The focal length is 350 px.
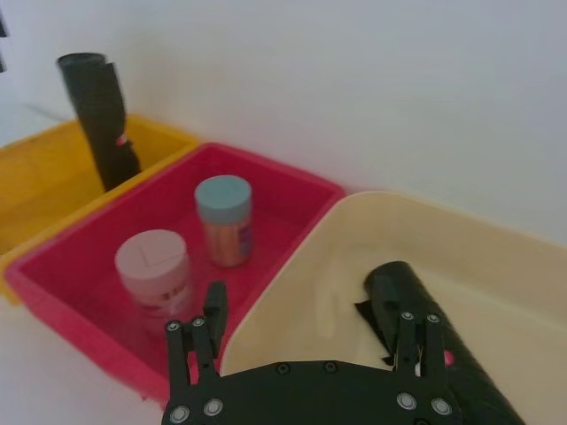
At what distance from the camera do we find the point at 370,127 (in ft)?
1.08

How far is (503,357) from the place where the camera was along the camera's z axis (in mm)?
284

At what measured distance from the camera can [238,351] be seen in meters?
0.21

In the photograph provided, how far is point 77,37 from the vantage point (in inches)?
19.15

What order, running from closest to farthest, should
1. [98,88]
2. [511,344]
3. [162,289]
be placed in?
[162,289]
[511,344]
[98,88]

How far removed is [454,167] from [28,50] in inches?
26.49

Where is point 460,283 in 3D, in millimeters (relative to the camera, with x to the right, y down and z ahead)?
(170, 70, 337)

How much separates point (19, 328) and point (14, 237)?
0.13m

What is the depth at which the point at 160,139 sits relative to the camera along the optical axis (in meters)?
0.47

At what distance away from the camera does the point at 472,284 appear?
1.089ft

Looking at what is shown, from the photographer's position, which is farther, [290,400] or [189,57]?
[189,57]

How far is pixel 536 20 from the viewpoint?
22.3cm

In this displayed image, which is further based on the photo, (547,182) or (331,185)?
(331,185)

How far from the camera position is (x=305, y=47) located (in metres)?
0.32

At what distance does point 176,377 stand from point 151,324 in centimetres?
17.4

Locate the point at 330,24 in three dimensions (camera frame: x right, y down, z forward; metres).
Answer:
(0.039, -0.161, 0.296)

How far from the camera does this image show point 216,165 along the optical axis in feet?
1.40

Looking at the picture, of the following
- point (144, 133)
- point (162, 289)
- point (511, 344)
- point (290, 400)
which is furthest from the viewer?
point (144, 133)

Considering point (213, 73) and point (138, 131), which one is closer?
point (213, 73)

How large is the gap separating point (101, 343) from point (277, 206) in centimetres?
23.6

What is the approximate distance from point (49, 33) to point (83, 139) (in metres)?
0.19

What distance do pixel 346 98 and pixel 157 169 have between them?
0.696ft

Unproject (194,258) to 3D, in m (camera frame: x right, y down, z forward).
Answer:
(-0.094, 0.047, 0.360)
